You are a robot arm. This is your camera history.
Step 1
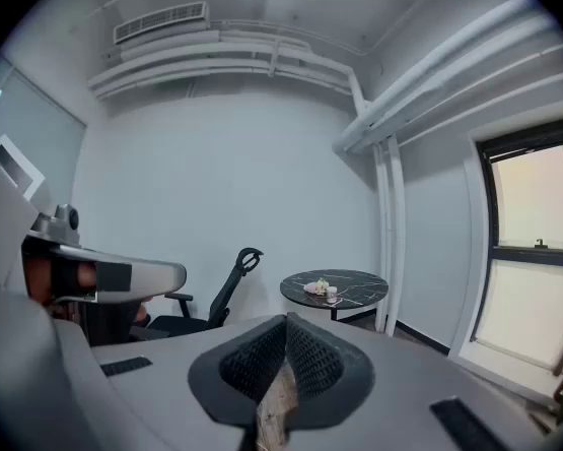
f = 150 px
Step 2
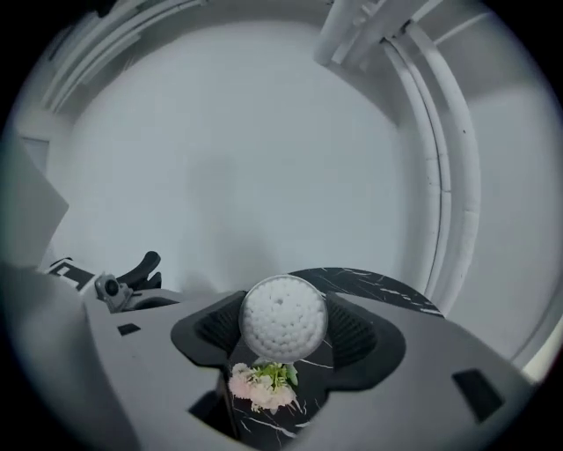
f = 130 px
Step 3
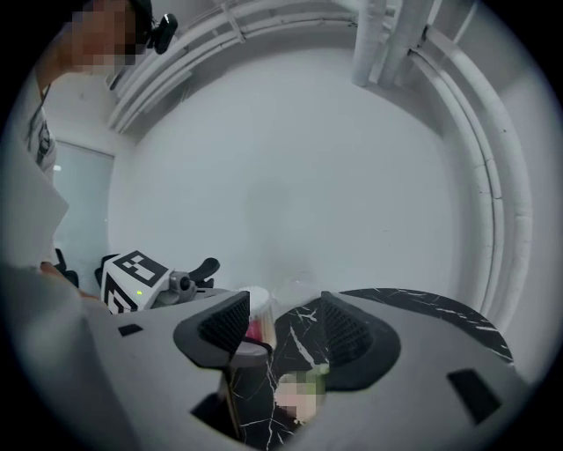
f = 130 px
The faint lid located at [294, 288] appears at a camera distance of 72 cm.
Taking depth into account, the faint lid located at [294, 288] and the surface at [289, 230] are 33 cm apart.
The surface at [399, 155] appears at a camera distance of 57 cm.
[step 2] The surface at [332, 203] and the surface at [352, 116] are 57 cm apart.
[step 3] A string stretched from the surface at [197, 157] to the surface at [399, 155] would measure 135 cm.
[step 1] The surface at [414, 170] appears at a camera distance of 117 cm.
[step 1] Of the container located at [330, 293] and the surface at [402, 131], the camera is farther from the surface at [402, 131].
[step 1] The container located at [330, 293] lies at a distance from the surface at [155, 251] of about 154 cm.
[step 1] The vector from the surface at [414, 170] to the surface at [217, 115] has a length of 203 cm.
